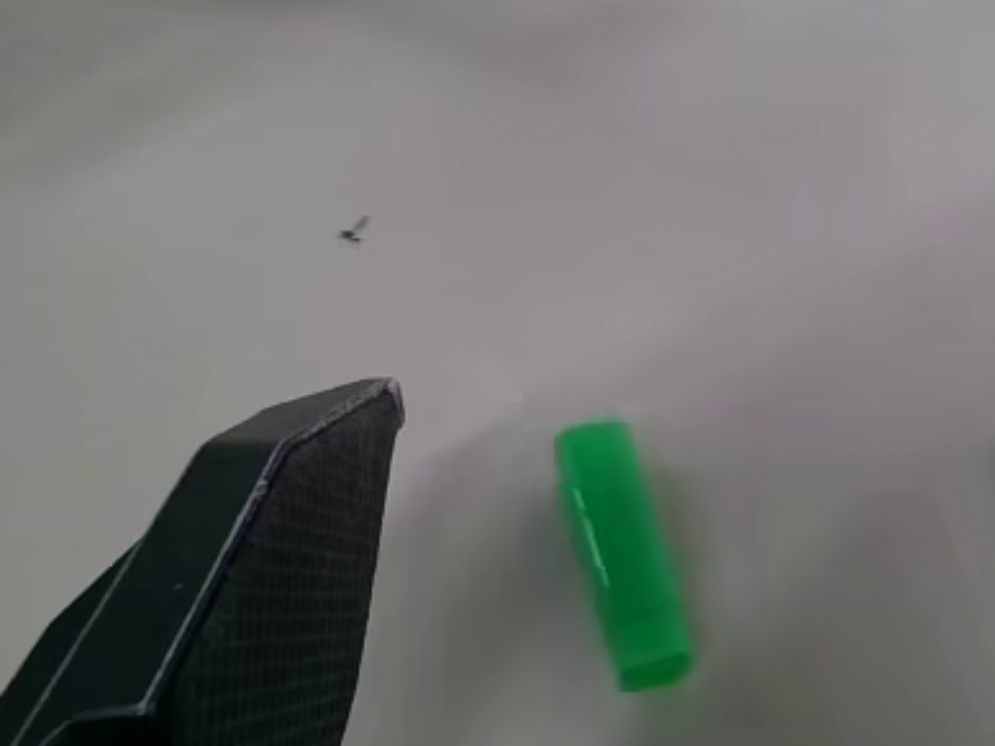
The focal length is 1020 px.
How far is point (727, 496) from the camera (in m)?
0.131
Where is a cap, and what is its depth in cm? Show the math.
Location: (621, 555)
Edges: (584, 425), (663, 685)
Apparent size = sqrt((663 - 584)**2 + (685 - 425)**2) = 272 px
Real size ~ 3.5 cm
Distance = focal length * real size / apparent size = 1020 * 3.5 / 272 = 13.1 cm
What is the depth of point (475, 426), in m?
0.140
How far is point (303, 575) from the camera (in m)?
0.075
